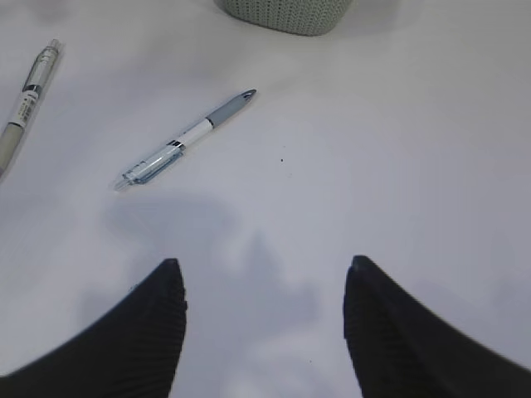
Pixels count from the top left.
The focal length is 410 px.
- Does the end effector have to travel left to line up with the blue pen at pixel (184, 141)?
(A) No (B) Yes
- (B)
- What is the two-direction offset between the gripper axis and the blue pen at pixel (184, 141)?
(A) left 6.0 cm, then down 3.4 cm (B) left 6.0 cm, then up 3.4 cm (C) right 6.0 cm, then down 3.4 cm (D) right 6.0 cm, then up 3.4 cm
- (A)
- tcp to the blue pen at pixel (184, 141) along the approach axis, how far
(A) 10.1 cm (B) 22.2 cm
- (B)
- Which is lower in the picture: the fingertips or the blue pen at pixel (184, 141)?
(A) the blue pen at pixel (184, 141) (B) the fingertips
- (B)
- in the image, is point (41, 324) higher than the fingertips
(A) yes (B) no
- (B)
